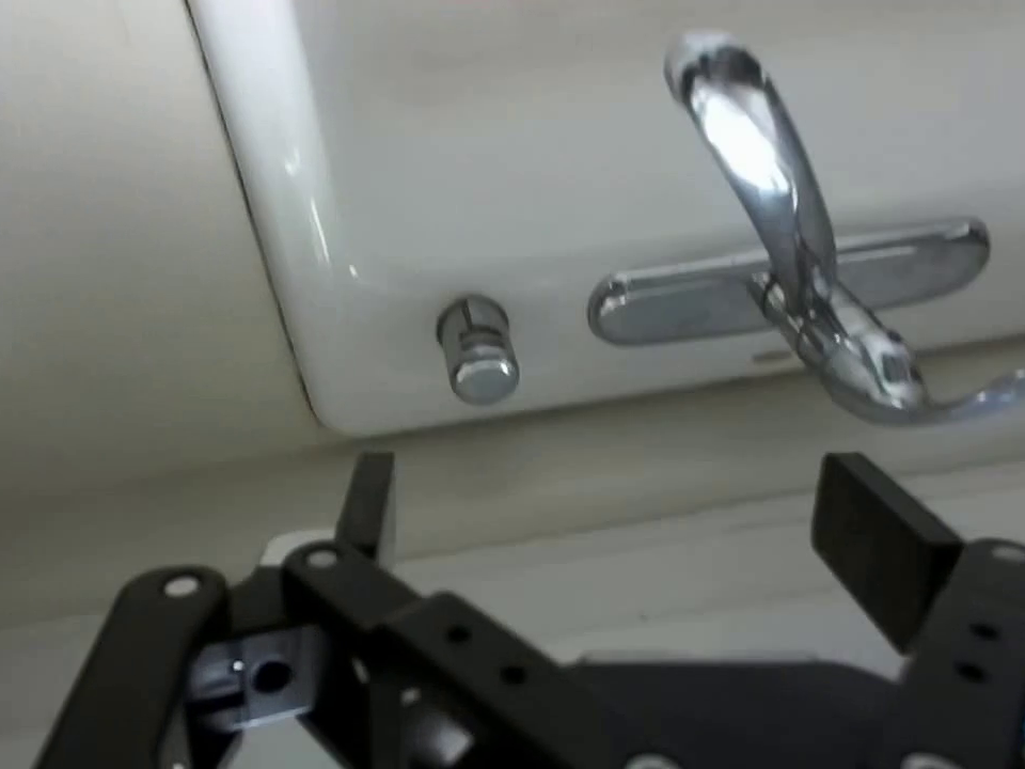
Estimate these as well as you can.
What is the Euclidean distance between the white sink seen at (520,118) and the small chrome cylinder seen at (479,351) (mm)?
Just about 127 mm.
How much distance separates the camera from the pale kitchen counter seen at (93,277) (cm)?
43.6 cm or so.
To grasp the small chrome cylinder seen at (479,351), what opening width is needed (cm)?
About 3.9 cm.
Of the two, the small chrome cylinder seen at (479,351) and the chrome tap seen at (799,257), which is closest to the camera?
The chrome tap is the nearer one.
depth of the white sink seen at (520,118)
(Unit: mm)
409 mm.
